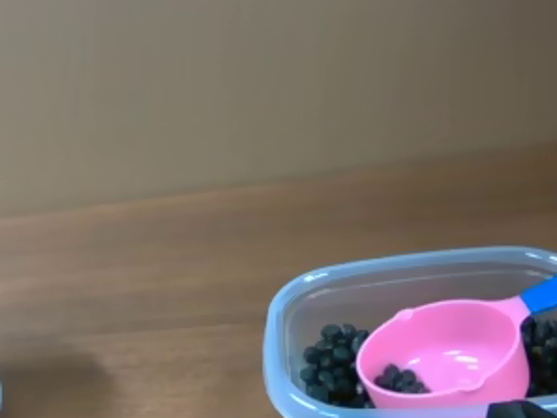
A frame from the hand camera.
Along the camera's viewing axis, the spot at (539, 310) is 27.6 cm out.
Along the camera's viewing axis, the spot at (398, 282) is 33.5 cm out.
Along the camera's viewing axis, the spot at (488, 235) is 49.0 cm out.
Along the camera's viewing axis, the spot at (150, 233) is 56.1 cm out.
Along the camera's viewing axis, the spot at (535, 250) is 32.8 cm out.
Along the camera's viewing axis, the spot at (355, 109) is 60.7 cm out.
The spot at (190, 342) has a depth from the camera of 41.1 cm.
